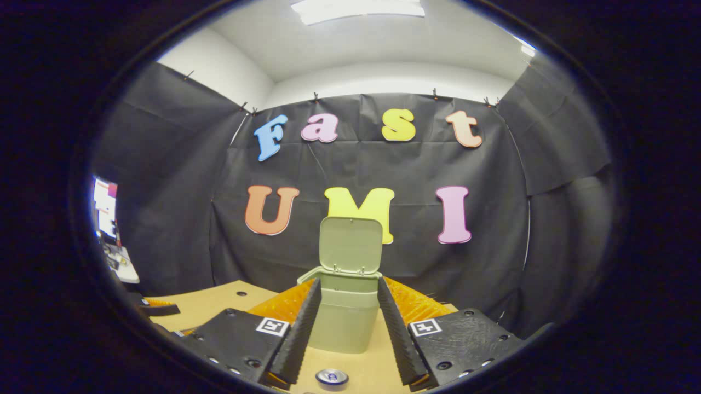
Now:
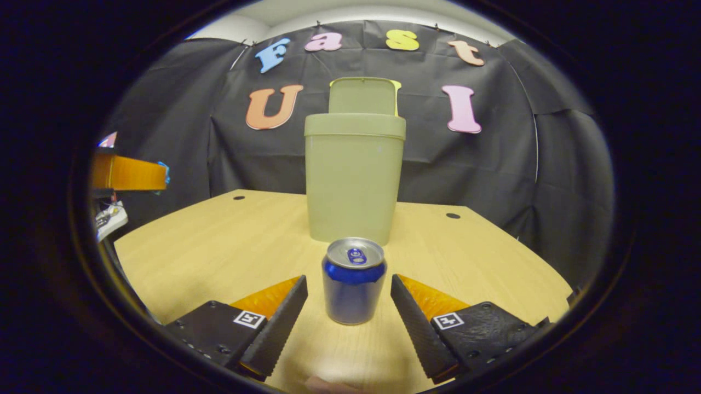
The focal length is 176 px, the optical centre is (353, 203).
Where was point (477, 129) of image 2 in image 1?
[467, 237]
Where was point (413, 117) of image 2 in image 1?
[403, 234]
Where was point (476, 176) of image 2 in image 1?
[463, 279]
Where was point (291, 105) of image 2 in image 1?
[287, 213]
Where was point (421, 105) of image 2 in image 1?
[413, 218]
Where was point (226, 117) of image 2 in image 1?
[226, 208]
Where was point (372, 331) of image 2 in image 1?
out of view
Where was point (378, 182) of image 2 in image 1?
[355, 336]
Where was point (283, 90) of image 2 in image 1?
[280, 191]
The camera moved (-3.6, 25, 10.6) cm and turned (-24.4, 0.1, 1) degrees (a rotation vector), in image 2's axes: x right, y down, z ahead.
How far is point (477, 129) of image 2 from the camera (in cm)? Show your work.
In image 1: (467, 237)
Lens distortion: too large to triangulate
Depth ≈ 57.6 cm
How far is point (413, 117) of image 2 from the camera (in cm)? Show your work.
In image 1: (403, 234)
Lens distortion: too large to triangulate
Depth ≈ 66.2 cm
